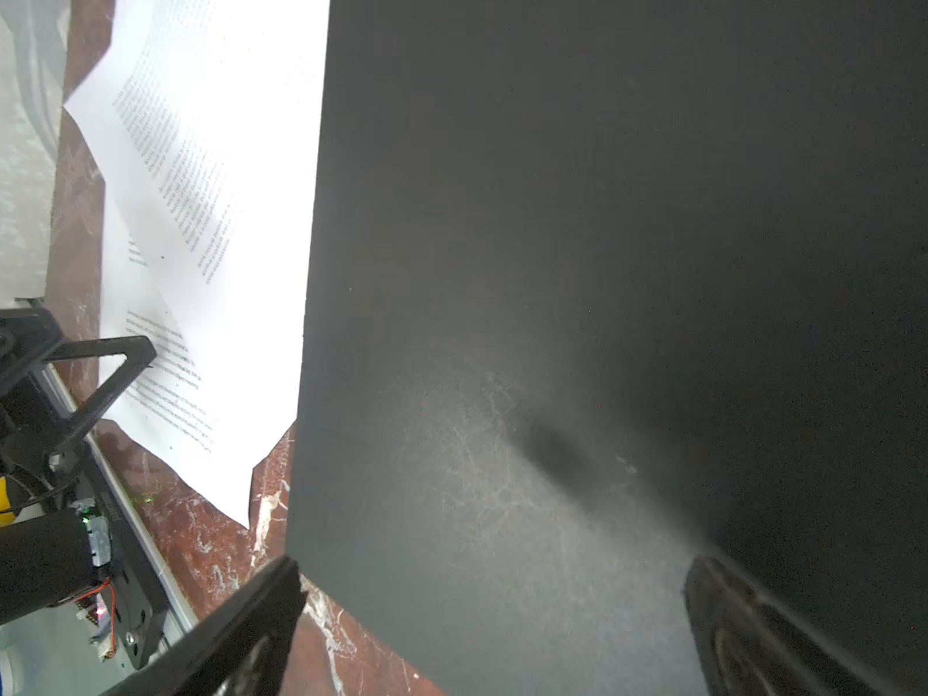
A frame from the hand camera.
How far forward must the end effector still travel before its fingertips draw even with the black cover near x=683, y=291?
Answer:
1.6 in
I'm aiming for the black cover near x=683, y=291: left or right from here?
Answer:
Right
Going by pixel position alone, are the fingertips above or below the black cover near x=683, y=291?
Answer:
Below
